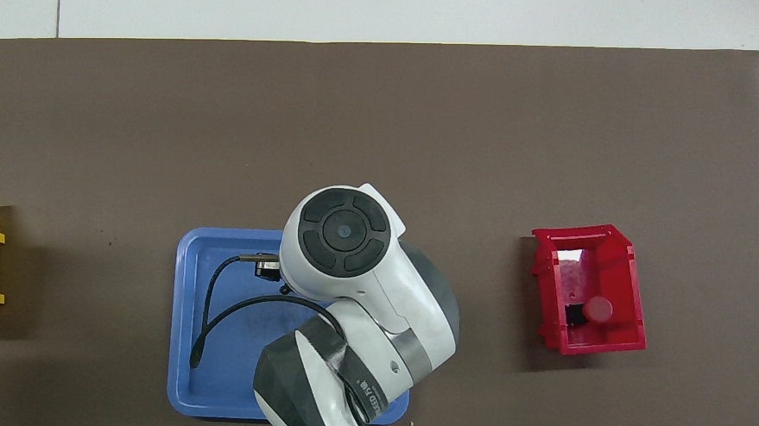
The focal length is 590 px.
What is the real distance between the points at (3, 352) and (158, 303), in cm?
22.9
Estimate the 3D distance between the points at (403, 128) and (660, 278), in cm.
43.3
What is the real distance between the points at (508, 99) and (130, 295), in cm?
63.2
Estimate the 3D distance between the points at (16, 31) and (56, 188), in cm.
26.0
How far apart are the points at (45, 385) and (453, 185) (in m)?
0.659
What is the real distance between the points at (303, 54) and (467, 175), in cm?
30.7
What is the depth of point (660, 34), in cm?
90.8
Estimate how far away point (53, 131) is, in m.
0.882
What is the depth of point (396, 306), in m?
0.454
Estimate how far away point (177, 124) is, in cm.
88.7
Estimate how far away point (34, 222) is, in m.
0.869
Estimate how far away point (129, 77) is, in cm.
89.0
